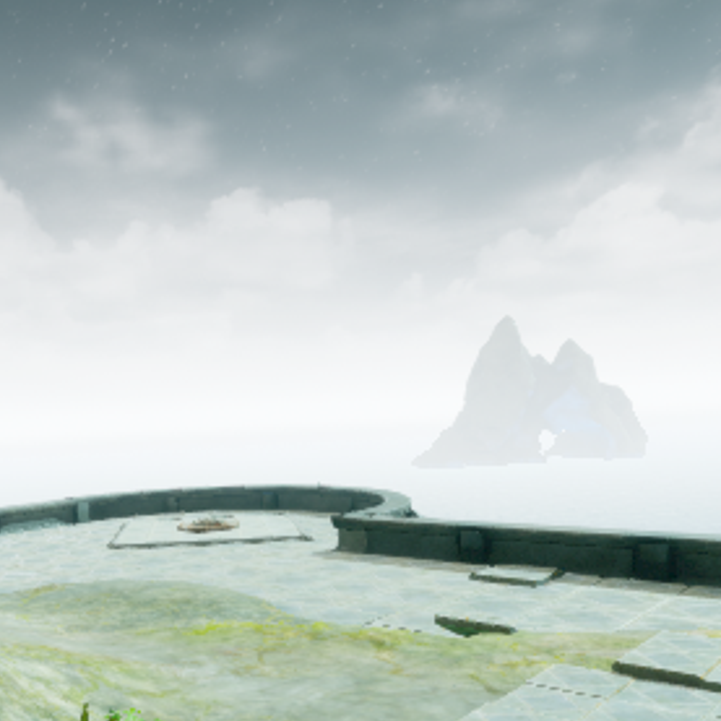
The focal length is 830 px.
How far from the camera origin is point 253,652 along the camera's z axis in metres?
9.99

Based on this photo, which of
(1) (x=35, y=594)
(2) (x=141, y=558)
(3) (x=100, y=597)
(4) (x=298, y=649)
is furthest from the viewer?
(2) (x=141, y=558)

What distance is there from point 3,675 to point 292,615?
7.04 meters

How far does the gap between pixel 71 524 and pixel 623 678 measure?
22.9 meters

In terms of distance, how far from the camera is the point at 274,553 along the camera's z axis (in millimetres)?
20815

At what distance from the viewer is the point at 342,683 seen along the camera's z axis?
28.9 ft

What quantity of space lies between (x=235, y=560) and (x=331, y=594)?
4623mm

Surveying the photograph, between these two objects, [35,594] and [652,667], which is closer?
[652,667]

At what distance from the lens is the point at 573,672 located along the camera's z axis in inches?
349

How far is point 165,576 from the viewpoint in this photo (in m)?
17.9

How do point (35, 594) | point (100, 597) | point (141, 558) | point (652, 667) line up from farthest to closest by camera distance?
point (141, 558) > point (35, 594) > point (100, 597) > point (652, 667)

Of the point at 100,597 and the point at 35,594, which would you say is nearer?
the point at 100,597

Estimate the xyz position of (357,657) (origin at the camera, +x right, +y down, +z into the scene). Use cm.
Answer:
(-7, 362, 980)

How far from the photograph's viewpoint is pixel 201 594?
13.5m

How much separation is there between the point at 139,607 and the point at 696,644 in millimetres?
7653

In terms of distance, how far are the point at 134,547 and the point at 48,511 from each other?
6.63 m

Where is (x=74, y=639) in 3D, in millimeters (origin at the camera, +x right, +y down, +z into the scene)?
(-3798, 3745, 10181)

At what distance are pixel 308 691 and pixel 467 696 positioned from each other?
5.24 ft

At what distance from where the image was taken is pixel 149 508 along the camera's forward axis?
3000cm

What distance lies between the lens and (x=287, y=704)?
26.3 feet

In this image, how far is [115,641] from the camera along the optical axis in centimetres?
1024

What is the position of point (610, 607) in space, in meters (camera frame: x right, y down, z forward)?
(4.07, 4.33, 14.75)

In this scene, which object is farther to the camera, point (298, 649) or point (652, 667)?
point (298, 649)
